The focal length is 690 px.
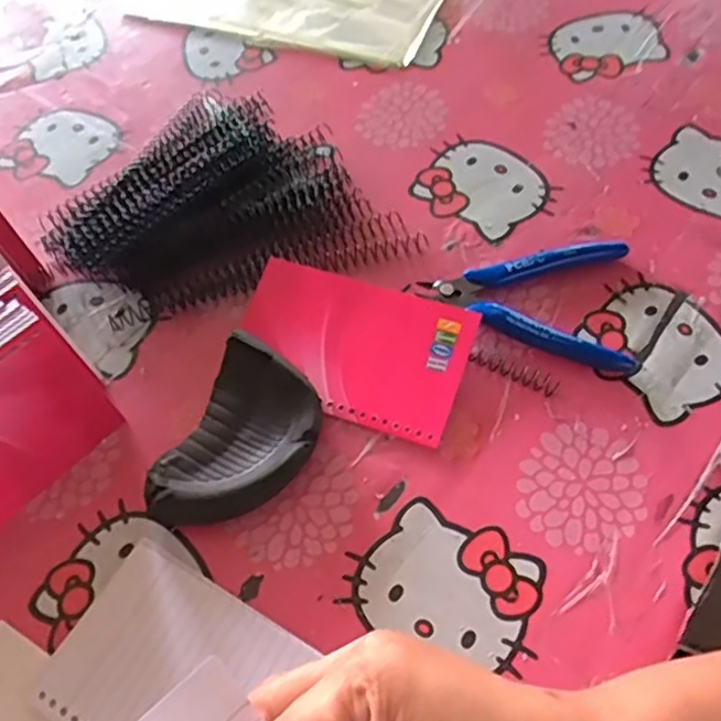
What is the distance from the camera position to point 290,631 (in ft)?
1.050

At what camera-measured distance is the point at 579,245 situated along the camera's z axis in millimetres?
415

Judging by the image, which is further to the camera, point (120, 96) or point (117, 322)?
point (120, 96)

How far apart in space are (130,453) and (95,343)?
80 millimetres

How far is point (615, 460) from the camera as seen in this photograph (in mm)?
352

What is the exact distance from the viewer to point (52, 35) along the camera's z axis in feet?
1.852

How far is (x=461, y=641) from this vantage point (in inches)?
12.41

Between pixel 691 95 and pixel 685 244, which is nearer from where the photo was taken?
pixel 685 244

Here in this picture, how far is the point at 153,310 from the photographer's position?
0.416m

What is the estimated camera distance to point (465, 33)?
0.527m

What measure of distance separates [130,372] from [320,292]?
118mm

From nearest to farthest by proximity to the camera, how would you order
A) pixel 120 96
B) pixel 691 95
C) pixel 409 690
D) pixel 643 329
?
pixel 409 690
pixel 643 329
pixel 691 95
pixel 120 96

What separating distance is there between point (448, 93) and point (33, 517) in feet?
1.266

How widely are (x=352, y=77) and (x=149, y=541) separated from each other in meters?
0.363

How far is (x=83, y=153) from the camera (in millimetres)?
493

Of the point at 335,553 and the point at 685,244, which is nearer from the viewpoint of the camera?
the point at 335,553

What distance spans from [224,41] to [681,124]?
346 mm

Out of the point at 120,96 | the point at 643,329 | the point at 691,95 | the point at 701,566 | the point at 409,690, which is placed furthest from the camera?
the point at 120,96

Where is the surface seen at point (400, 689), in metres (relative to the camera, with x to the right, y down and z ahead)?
(0.012, 0.099, 0.207)

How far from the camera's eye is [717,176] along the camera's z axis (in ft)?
1.438

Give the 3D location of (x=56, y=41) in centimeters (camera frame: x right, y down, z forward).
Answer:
(-24.7, -26.0, 56.1)

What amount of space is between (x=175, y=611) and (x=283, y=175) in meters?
0.270

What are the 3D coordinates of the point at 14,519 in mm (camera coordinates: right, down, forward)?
(-178, 82, 356)
